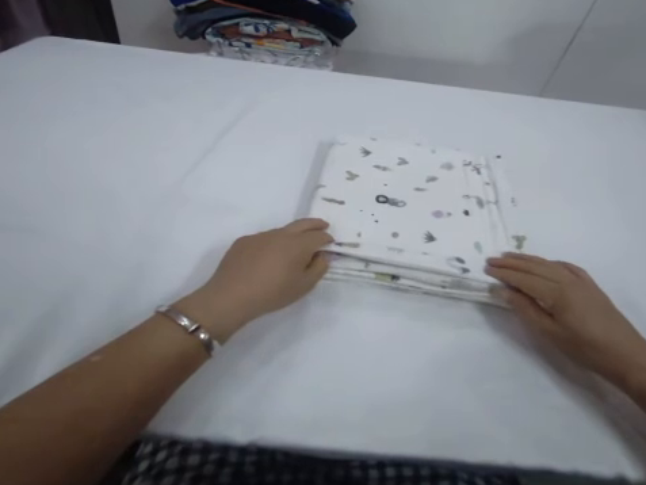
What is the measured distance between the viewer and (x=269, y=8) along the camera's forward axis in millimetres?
864

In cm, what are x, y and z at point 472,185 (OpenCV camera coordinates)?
(19.2, -9.4, 52.2)

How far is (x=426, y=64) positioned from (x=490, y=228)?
118.1 centimetres

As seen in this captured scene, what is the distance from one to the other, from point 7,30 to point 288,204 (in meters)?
1.509

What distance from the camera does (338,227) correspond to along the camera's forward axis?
46.3 cm

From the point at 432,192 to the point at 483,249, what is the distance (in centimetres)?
11.0

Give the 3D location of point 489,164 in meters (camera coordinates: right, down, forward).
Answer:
(0.230, -0.139, 0.549)

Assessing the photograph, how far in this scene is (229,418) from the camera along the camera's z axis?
374mm

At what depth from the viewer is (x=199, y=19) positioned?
92.1 cm

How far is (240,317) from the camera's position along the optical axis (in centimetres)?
34.6

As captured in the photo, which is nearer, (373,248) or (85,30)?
(373,248)

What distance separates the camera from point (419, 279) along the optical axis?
1.385ft

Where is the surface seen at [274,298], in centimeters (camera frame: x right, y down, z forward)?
(-3.6, 5.3, 35.9)

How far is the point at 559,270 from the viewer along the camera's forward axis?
407 millimetres

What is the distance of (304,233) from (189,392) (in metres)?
0.181

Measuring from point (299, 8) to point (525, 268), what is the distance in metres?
0.941

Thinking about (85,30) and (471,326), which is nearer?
(471,326)

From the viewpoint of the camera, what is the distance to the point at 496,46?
1.247m

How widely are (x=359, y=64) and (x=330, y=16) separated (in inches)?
17.44

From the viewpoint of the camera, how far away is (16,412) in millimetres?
295
